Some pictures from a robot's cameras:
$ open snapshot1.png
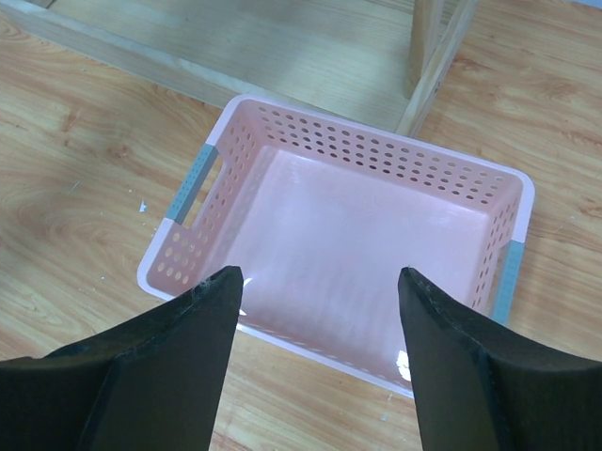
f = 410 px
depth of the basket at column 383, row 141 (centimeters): 37
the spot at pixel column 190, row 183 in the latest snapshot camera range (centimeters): 38
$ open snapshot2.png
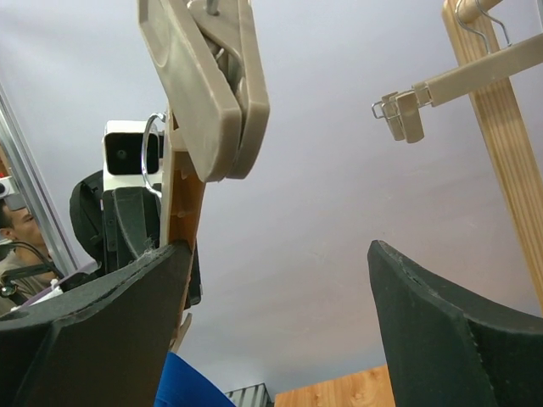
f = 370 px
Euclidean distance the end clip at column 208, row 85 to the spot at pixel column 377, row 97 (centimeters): 64
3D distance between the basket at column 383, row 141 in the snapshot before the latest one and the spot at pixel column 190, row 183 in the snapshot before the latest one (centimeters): 18
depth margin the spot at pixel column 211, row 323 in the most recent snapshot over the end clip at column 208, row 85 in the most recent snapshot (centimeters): 70
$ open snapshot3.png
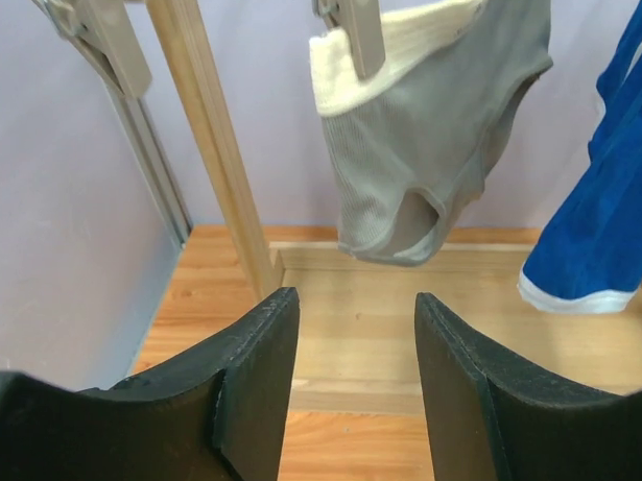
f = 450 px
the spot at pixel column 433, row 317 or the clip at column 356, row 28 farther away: clip at column 356, row 28
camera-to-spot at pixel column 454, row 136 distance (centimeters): 30
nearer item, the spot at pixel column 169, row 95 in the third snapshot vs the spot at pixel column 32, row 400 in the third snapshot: spot at pixel column 32, row 400 in the third snapshot
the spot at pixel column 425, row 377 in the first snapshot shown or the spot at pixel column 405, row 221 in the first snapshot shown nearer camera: spot at pixel column 425, row 377 in the first snapshot shown
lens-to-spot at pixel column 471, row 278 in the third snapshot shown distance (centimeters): 66
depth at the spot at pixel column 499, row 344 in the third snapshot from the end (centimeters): 7
